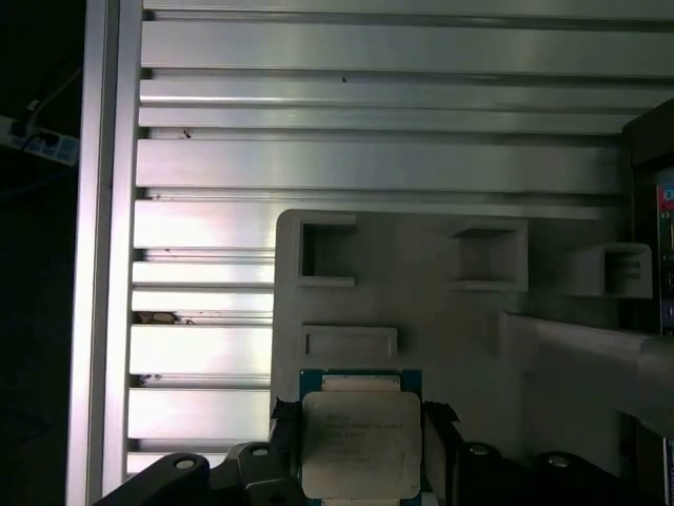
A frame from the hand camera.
Please report the distance between the lens and the slatted aluminium table at 369,105.
27.4 cm

What depth would a depth sensor at the camera report for the point at 292,443?
12.9 cm

i need the depth for the grey plastic tray at 421,306
26.0 cm

Is the cpu at 360,444 less than 25 cm away from where the picture was taken?
yes

